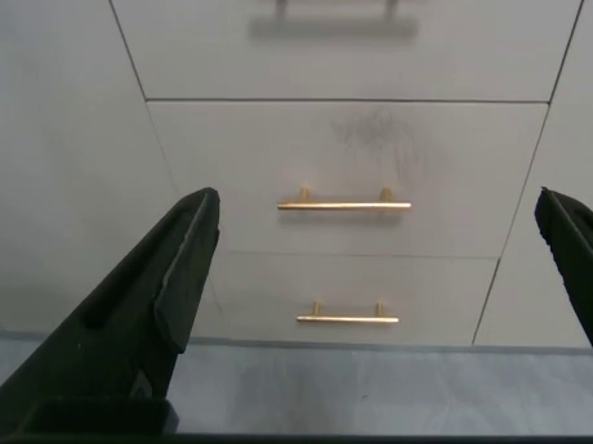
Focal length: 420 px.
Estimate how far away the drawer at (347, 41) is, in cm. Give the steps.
Actual size ≈ 38.7 cm
Edge pixels: (126, 41), (567, 41)
Size in the image = 567 − 126 = 441 px
Depth = focal length × actual size / size in the image = 420 × 38.7 / 441 = 36.9 cm
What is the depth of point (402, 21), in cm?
35.1
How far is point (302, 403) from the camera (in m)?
0.726
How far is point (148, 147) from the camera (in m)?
0.449
